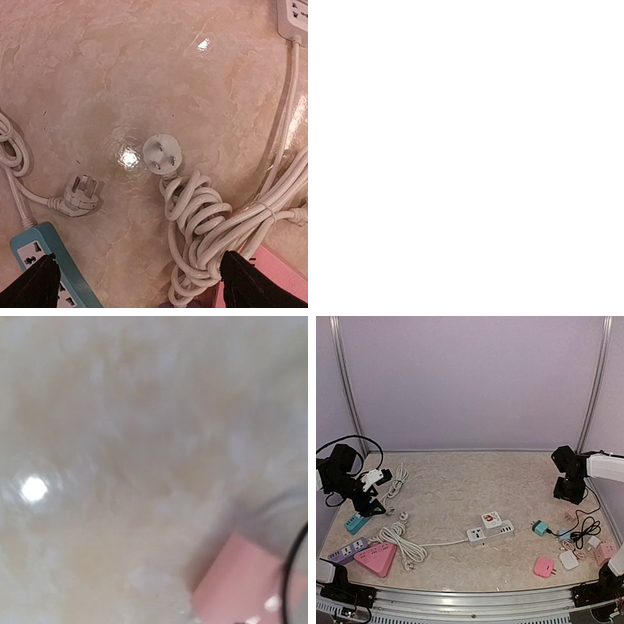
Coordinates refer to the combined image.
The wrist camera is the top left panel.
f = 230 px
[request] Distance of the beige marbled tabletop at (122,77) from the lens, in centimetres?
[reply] About 24.4 centimetres
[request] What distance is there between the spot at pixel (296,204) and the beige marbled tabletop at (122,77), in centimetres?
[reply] About 24.8 centimetres
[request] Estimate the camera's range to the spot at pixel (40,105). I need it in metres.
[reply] About 0.245 metres
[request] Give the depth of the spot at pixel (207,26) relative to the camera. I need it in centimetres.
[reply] About 24.7 centimetres
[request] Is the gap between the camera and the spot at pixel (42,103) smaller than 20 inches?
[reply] Yes
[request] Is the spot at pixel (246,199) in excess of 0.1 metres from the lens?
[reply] Yes
